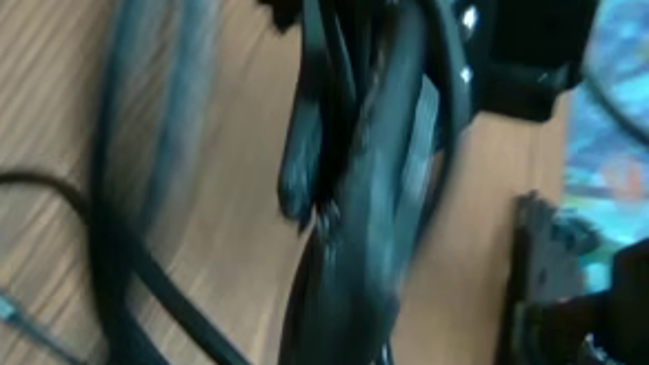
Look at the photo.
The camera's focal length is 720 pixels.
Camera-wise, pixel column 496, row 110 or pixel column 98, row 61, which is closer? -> Pixel column 496, row 110.
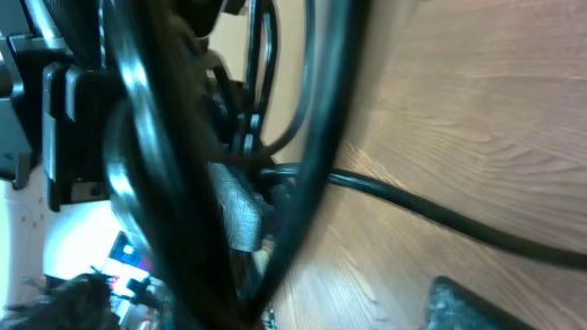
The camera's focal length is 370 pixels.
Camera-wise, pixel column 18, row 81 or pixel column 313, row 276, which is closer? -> Pixel column 18, row 81.
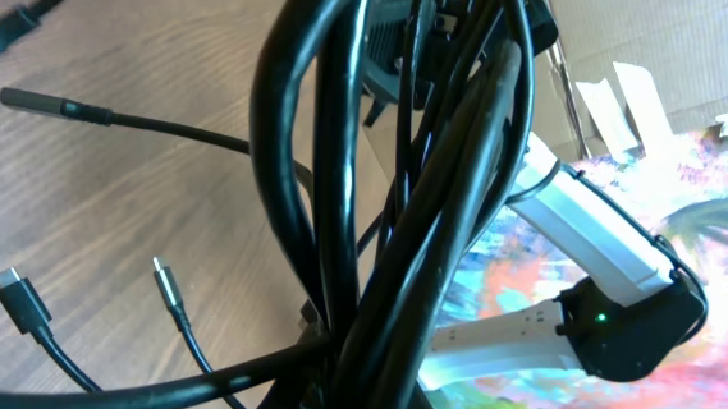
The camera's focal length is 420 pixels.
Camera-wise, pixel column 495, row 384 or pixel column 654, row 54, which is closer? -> Pixel column 654, row 54.
